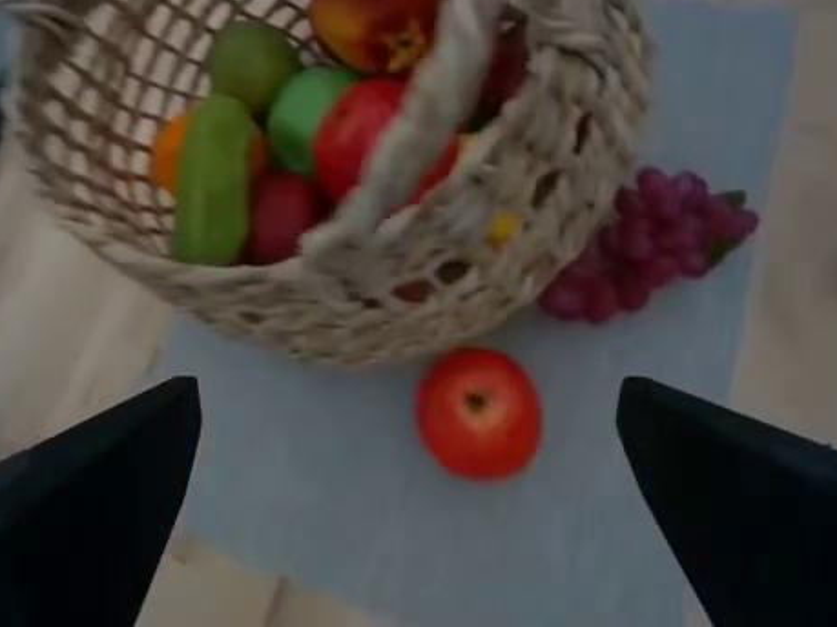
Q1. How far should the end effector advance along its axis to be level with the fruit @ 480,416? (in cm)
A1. 18.7 cm

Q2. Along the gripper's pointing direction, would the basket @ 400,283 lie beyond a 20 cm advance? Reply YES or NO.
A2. NO

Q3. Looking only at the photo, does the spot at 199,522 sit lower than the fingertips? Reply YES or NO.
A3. YES

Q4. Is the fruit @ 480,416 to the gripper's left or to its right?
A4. right

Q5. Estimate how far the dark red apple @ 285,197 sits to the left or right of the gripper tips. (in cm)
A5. left 6.1 cm

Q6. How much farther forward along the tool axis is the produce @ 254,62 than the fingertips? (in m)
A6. 0.337 m

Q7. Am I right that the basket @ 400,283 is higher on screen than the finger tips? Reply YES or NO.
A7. YES

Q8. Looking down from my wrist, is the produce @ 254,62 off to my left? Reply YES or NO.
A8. YES

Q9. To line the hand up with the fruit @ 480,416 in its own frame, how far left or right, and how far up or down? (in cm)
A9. right 5.2 cm, then down 11.3 cm

